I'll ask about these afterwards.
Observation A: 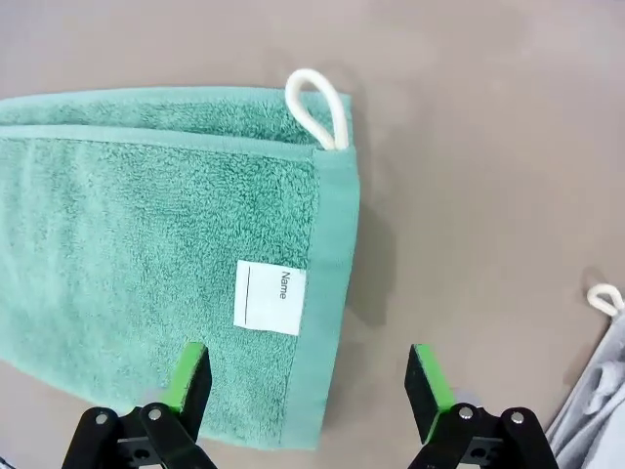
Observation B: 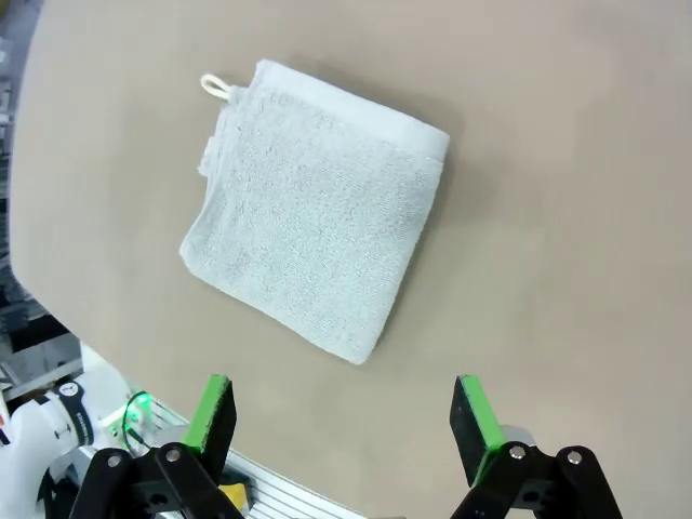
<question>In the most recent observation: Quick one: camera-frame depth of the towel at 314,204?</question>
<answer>257 mm</answer>
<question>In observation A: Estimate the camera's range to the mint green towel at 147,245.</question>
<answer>160 mm</answer>
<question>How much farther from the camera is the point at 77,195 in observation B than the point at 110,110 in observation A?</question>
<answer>264 mm</answer>
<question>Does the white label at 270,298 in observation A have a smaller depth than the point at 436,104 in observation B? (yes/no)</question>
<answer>Yes</answer>
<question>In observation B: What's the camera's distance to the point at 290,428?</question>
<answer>342 mm</answer>
